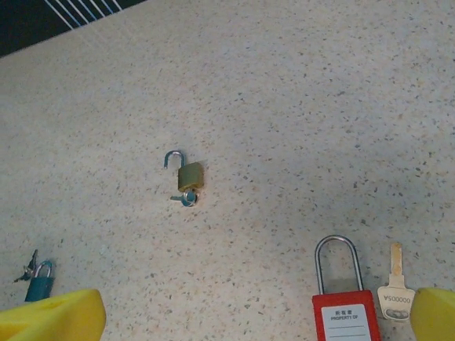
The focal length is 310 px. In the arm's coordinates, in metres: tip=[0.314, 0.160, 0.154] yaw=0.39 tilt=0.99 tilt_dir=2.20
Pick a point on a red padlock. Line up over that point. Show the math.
Red padlock: at (349, 337)
Where the gripper would land: (322, 330)
Gap right in the image ≈ 0.016 m
Gap up in the image ≈ -0.004 m
Image right, in the arm's axes = (cos(yaw), sin(yaw)) = (cos(0.39), sin(0.39)) = (0.925, 0.380)
Image up, in the arm's axes = (-sin(yaw), cos(yaw)) = (-0.380, 0.925)
Move = gap right * image right + gap up * image up = 0.016 * (0.925, 0.380) + (-0.004) * (-0.380, 0.925) = (0.016, 0.002) m
Target = tip + move = (0.314, 0.160) + (0.016, 0.002) = (0.330, 0.162) m
Length of the move = sqrt(0.016^2 + 0.002^2) = 0.016 m
Already lined up (within 0.02 m)? 0.016 < 0.02, so yes
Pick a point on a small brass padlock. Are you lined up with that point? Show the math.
Small brass padlock: at (190, 175)
Where the gripper would land: (322, 330)
Gap right in the image ≈ -0.113 m
Gap up in the image ≈ 0.141 m
Image right, in the arm's axes = (cos(yaw), sin(yaw)) = (cos(0.39), sin(0.39)) = (0.925, 0.380)
Image up, in the arm's axes = (-sin(yaw), cos(yaw)) = (-0.380, 0.925)
Move = gap right * image right + gap up * image up = -0.113 * (0.925, 0.380) + 0.141 * (-0.380, 0.925) = (-0.158, 0.087) m
Target = tip + move = (0.314, 0.160) + (-0.158, 0.087) = (0.156, 0.247) m
Length of the move = sqrt((-0.158)^2 + 0.087^2) = 0.180 m
Lined up (within 0.02 m)? 0.180 >= 0.02, so no
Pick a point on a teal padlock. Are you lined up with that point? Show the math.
Teal padlock: at (39, 284)
Where the gripper would land: (322, 330)
Gap right in the image ≈ -0.283 m
Gap up in the image ≈ 0.050 m
Image right, in the arm's axes = (cos(yaw), sin(yaw)) = (cos(0.39), sin(0.39)) = (0.925, 0.380)
Image up, in the arm's axes = (-sin(yaw), cos(yaw)) = (-0.380, 0.925)
Move = gap right * image right + gap up * image up = -0.283 * (0.925, 0.380) + 0.050 * (-0.380, 0.925) = (-0.281, -0.061) m
Target = tip + move = (0.314, 0.160) + (-0.281, -0.061) = (0.033, 0.099) m
Length of the move = sqrt((-0.281)^2 + (-0.061)^2) = 0.288 m
Lined up (within 0.02 m)? 0.288 >= 0.02, so no
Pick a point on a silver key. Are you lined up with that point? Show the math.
Silver key: at (396, 294)
Where the gripper would land: (322, 330)
Gap right in the image ≈ 0.049 m
Gap up in the image ≈ 0.022 m
Image right, in the arm's axes = (cos(yaw), sin(yaw)) = (cos(0.39), sin(0.39)) = (0.925, 0.380)
Image up, in the arm's axes = (-sin(yaw), cos(yaw)) = (-0.380, 0.925)
Move = gap right * image right + gap up * image up = 0.049 * (0.925, 0.380) + 0.022 * (-0.380, 0.925) = (0.037, 0.039) m
Target = tip + move = (0.314, 0.160) + (0.037, 0.039) = (0.351, 0.199) m
Length of the move = sqrt(0.037^2 + 0.039^2) = 0.054 m
Lined up (within 0.02 m)? 0.054 >= 0.02, so no
